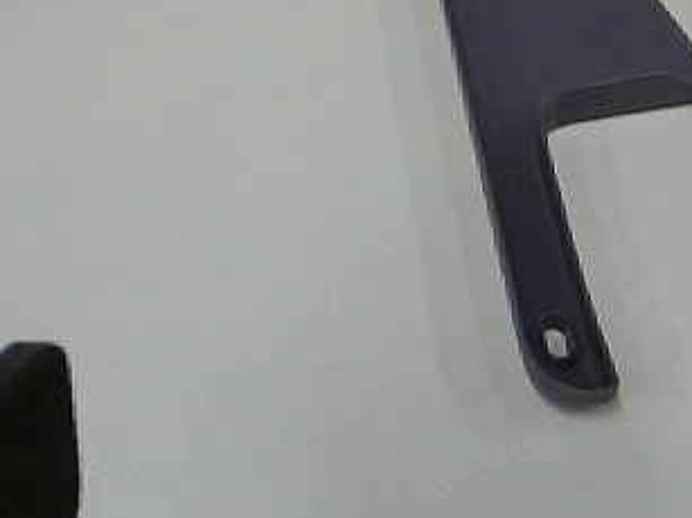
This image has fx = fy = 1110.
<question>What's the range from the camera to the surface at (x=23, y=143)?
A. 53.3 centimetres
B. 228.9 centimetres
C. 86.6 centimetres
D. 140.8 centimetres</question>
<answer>A. 53.3 centimetres</answer>
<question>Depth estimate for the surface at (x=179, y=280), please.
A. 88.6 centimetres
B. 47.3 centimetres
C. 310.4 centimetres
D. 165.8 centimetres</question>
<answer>B. 47.3 centimetres</answer>
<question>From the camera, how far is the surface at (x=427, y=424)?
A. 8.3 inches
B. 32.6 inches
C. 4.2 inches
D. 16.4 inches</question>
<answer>D. 16.4 inches</answer>
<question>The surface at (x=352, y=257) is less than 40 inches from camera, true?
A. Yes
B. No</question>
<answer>A. Yes</answer>
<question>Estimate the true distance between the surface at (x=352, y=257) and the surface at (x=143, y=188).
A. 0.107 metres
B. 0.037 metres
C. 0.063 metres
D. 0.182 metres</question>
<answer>A. 0.107 metres</answer>
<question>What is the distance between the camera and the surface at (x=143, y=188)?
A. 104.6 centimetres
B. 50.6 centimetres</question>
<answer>B. 50.6 centimetres</answer>
